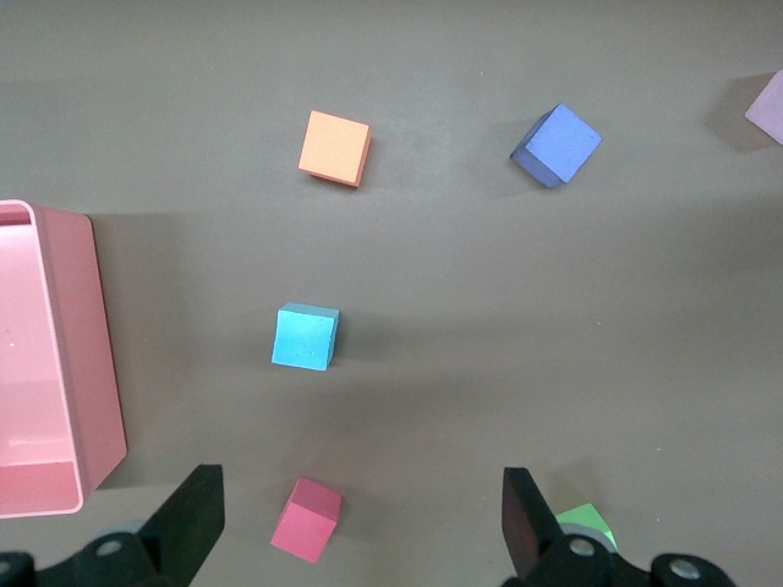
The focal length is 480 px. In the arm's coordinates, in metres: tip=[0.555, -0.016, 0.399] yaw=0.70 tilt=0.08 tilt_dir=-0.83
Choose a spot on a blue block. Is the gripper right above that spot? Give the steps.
Blue block: at (560, 141)
Going straight down, the gripper lands at: (385, 293)
Offset right in the picture ≈ 0.185 m
Offset up in the picture ≈ 0.165 m
Picture right, in the arm's axes = (cos(yaw), sin(yaw)) = (cos(0.70), sin(0.70)) = (0.765, 0.644)
Picture up, in the arm's axes = (-sin(yaw), cos(yaw)) = (-0.644, 0.765)
Move = offset right × picture right + offset up × picture up = 0.185 × (0.765, 0.644) + 0.165 × (-0.644, 0.765) = (0.035, 0.245) m
New position = tip + move = (0.555, -0.016) + (0.035, 0.245) = (0.590, 0.229) m
Length of the move = √(0.035² + 0.245²) = 0.247 m
Lined up (within 0.02 m)? 0.247 ≥ 0.02, so no
